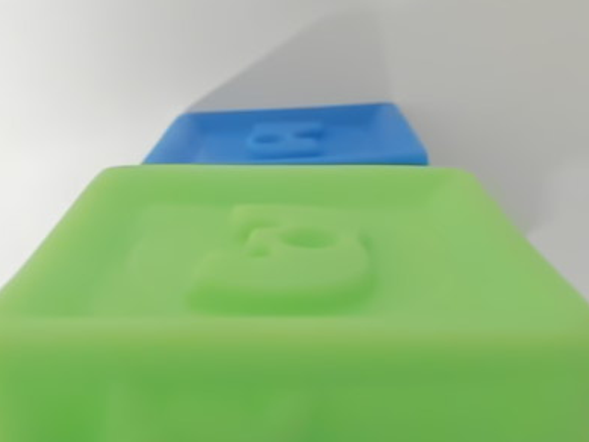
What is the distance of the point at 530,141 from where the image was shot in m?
0.19

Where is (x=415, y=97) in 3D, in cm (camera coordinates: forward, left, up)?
(18.5, -2.9, 3.0)

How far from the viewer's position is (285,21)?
17.9cm

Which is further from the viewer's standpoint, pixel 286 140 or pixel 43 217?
pixel 43 217

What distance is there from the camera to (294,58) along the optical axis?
0.596 ft

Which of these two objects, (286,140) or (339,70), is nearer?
(286,140)

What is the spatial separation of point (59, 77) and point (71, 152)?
1.8 centimetres

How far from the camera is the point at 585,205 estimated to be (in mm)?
193

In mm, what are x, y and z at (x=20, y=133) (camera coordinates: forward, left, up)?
(187, 67, 21)

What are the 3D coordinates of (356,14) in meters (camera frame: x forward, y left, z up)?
(0.179, -0.015, 0.048)

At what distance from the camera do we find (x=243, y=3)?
0.584ft

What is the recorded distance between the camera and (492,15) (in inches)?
7.04

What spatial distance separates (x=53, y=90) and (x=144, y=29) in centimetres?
2.7

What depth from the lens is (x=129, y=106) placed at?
18.5 centimetres

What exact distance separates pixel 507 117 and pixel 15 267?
5.09 inches

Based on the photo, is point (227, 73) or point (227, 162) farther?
point (227, 73)

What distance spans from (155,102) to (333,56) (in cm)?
4.4

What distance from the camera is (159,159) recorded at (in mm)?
147

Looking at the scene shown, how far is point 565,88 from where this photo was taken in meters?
0.18

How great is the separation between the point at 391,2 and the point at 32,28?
0.08 m

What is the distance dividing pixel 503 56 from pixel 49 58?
0.11 meters
